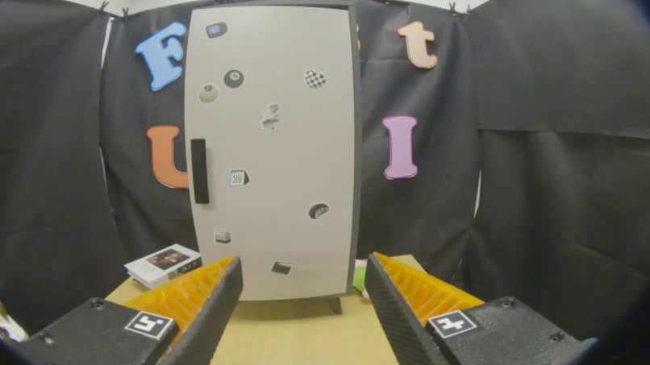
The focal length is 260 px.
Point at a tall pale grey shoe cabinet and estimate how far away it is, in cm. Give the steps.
Location: (274, 147)
Edge pixels: (186, 153), (356, 153)
Apparent size = 356 − 186 = 170 px
True size ≈ 34.4 cm
Distance from the camera = focal length × true size ÷ apparent size = 260 × 34.4 ÷ 170 = 52.6 cm
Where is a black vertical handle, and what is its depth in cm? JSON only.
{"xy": [200, 170], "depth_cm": 49.0}
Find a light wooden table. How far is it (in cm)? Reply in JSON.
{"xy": [298, 349], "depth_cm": 49.3}
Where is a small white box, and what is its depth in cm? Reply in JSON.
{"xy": [164, 263], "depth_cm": 73.9}
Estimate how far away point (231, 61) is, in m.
0.476
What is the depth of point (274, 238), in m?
0.526
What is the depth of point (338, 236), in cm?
54.7
